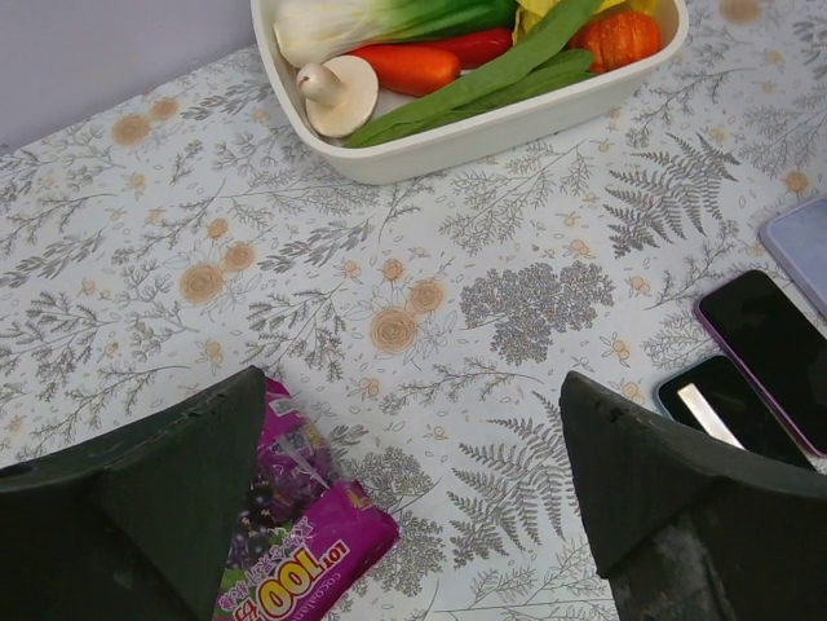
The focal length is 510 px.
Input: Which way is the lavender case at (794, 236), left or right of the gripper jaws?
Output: right
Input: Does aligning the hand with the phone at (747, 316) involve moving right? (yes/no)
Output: yes
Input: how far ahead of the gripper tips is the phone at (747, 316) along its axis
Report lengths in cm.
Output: 18 centimetres
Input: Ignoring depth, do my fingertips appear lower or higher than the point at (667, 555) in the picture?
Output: higher
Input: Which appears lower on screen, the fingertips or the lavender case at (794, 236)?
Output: the fingertips
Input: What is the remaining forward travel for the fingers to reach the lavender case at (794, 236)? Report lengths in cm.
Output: 25 centimetres
